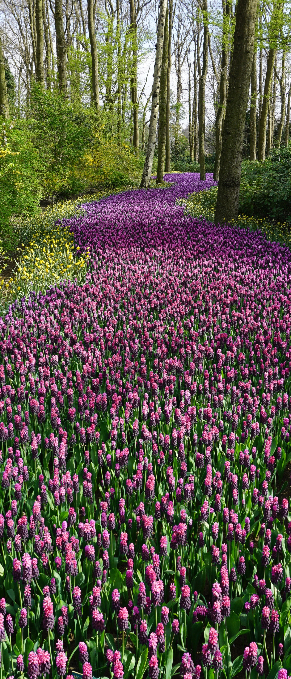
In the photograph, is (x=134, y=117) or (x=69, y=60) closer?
(x=134, y=117)

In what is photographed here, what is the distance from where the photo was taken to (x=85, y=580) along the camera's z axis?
6.87 ft

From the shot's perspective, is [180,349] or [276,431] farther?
[180,349]

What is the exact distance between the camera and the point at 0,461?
8.95 feet

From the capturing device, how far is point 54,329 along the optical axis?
4773mm

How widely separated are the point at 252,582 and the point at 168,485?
714 mm

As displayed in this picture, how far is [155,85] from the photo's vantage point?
1617 centimetres

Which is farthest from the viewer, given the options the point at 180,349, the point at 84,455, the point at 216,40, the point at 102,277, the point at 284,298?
the point at 216,40

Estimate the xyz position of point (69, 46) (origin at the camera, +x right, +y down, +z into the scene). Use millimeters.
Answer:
(-4216, -16300, 25359)

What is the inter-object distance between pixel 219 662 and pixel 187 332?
3378 millimetres

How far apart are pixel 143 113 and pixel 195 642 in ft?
141

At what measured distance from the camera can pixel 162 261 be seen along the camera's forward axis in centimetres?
740

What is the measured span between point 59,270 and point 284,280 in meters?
3.32

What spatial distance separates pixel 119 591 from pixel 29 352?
7.79 feet

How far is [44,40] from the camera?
31828mm

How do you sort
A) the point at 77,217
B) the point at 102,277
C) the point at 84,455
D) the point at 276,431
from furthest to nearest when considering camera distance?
the point at 77,217, the point at 102,277, the point at 276,431, the point at 84,455

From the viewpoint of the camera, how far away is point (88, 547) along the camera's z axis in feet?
6.25

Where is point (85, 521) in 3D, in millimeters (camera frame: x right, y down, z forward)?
(-296, 895, 2244)

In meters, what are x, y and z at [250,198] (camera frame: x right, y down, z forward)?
(2.70, -3.63, 11.69)

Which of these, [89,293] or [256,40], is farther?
[256,40]

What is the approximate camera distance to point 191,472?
8.87 feet

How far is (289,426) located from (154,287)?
3.44 meters

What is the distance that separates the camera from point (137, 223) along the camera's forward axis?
1024 centimetres
